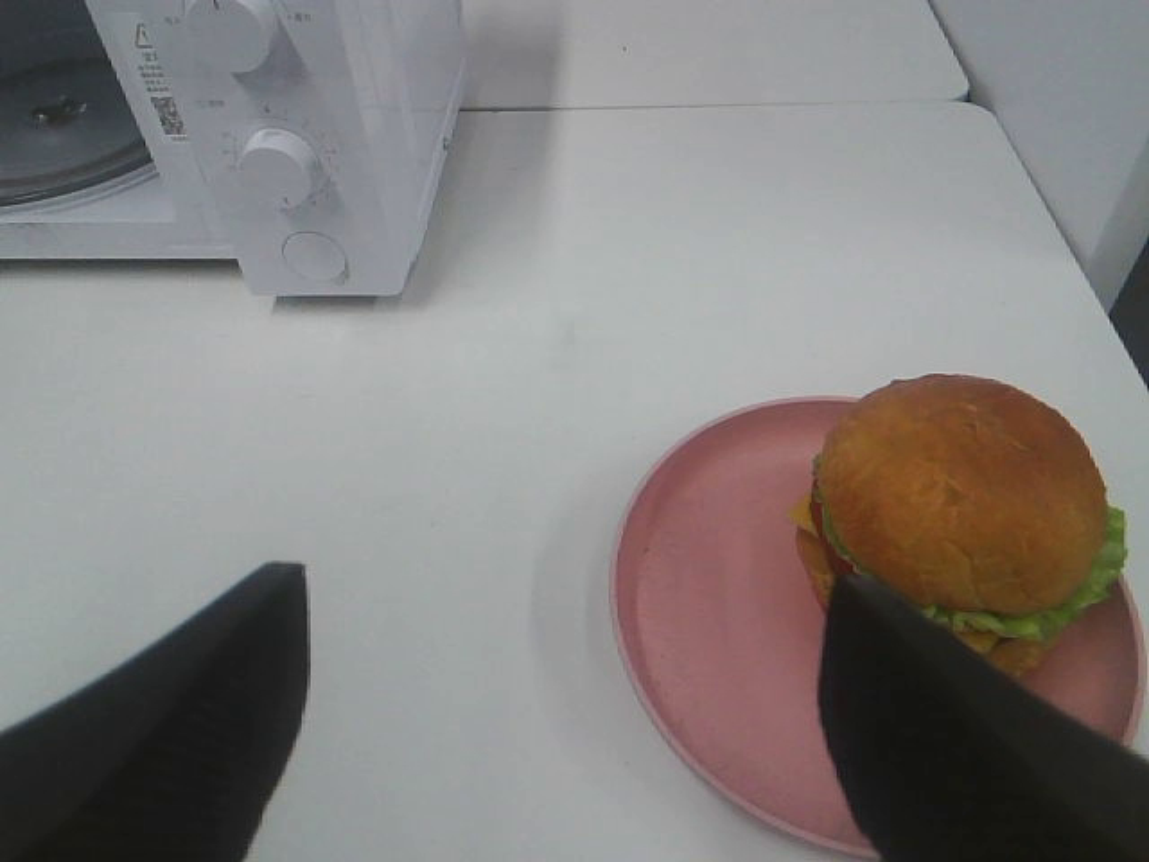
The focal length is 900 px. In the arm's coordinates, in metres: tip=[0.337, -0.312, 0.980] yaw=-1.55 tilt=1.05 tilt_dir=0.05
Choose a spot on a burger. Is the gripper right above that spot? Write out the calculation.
Burger: pixel (961, 494)
Spot straight below the gripper: below the image
Gap right in the image ≈ 0.127 m
Gap up in the image ≈ 0.115 m
Image right, in the arm's axes = (cos(yaw), sin(yaw)) = (cos(-1.55), sin(-1.55)) = (0.021, -1.000)
Image up, in the arm's axes = (-sin(yaw), cos(yaw)) = (1.000, 0.021)
Move = gap right × image right + gap up × image up = 0.127 × (0.021, -1.000) + 0.115 × (1.000, 0.021) = (0.118, -0.125) m
New position = tip + move = (0.337, -0.312) + (0.118, -0.125) = (0.455, -0.437) m
Distance to move = √(0.118² + (-0.125)²) = 0.172 m
Lined up (within 0.02 m)? 0.172 ≥ 0.02, so no
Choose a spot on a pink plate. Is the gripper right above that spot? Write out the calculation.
Pink plate: pixel (701, 595)
Spot straight below the gripper: below the image
Gap right in the image ≈ 0.050 m
Gap up in the image ≈ 0.129 m
Image right, in the arm's axes = (cos(yaw), sin(yaw)) = (cos(-1.55), sin(-1.55)) = (0.021, -1.000)
Image up, in the arm's axes = (-sin(yaw), cos(yaw)) = (1.000, 0.021)
Move = gap right × image right + gap up × image up = 0.050 × (0.021, -1.000) + 0.129 × (1.000, 0.021) = (0.130, -0.047) m
New position = tip + move = (0.337, -0.312) + (0.130, -0.047) = (0.467, -0.359) m
Distance to move = √(0.130² + (-0.047)²) = 0.138 m
Lined up (within 0.02 m)? 0.138 ≥ 0.02, so no
